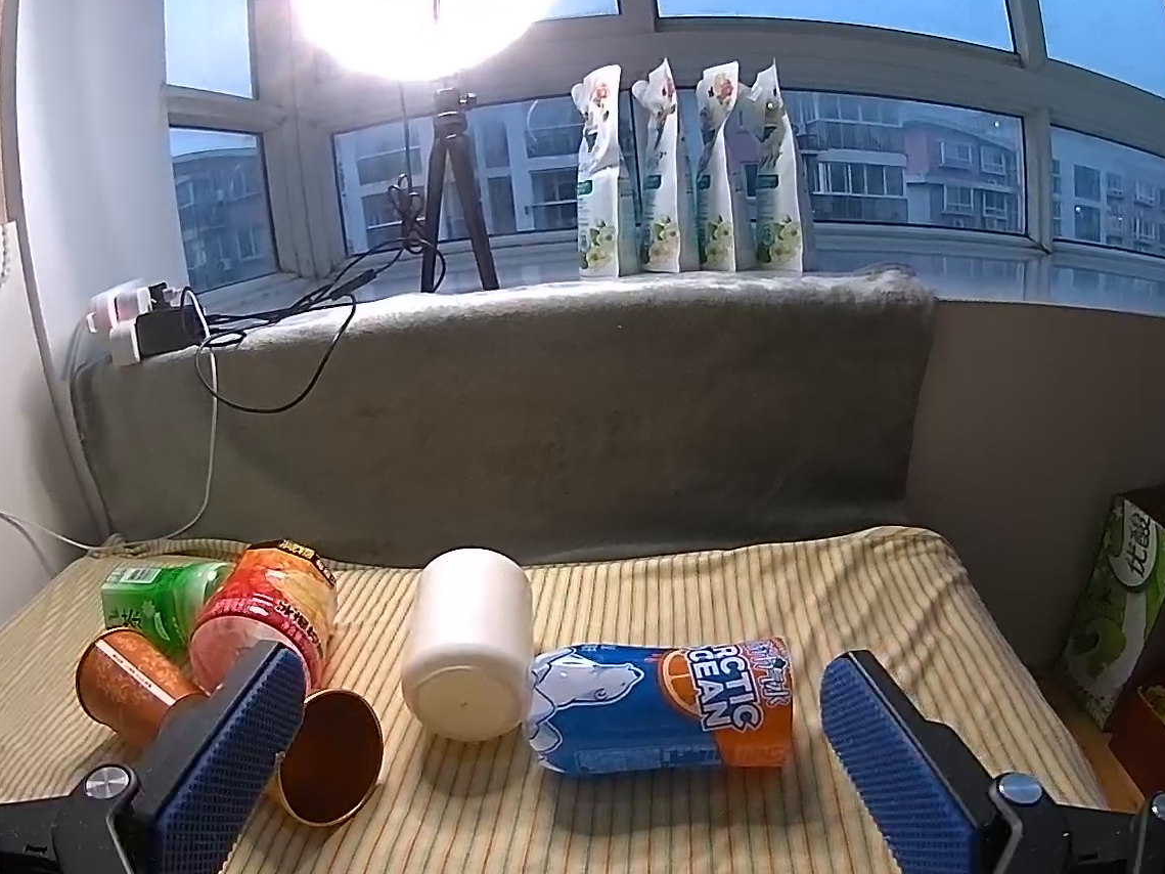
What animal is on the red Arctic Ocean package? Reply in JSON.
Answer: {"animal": "polar bear", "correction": "the Arctic Ocean package is blue and orange, not red"}
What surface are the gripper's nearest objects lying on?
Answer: A striped cloth
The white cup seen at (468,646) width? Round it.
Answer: ~7 cm
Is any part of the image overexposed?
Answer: Yes, the bright lamp at the top
